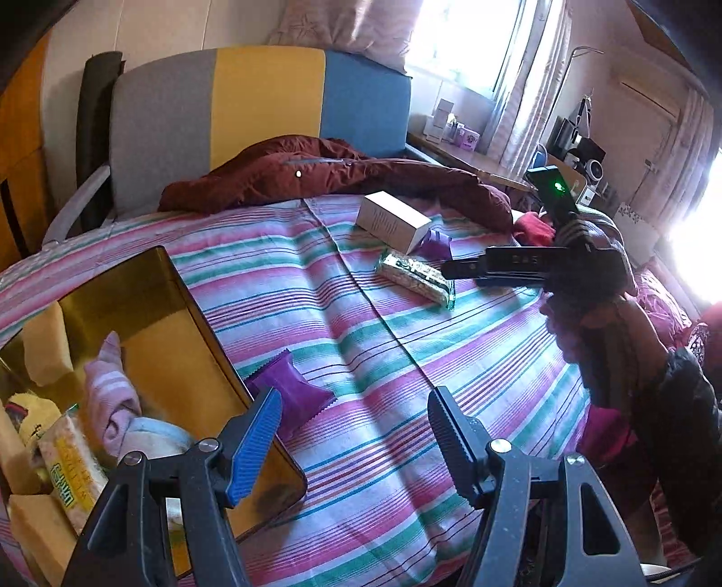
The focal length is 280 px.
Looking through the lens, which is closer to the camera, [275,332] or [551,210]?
[551,210]

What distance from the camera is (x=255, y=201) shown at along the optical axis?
39.0 centimetres

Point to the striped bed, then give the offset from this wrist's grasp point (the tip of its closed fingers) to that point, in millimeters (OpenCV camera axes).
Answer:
(370, 343), offset (15, -6, 141)

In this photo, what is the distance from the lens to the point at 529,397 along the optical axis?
26.3 cm

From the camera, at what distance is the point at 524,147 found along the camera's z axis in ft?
4.078

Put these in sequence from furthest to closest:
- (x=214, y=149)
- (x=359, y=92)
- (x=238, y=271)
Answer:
(x=359, y=92) → (x=214, y=149) → (x=238, y=271)

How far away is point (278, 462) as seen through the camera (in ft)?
0.574

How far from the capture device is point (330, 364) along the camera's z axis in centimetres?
25.1

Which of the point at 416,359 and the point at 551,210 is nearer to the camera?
the point at 551,210

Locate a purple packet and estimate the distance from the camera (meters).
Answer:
(293, 398), 0.186 meters

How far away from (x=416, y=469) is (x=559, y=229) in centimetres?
22.8

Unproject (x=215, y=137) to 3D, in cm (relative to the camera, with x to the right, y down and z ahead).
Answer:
(-45.1, -57.2, 68.3)

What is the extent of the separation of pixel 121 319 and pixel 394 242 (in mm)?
372

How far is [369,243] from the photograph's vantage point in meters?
0.394

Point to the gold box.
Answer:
[181, 289]

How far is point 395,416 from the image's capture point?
225 mm

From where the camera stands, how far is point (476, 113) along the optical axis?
4.094 ft

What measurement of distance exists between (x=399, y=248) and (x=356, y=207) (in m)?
0.135

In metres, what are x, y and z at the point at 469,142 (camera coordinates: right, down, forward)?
(0.637, -0.954, 1.233)

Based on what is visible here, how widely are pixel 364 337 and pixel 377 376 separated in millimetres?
44
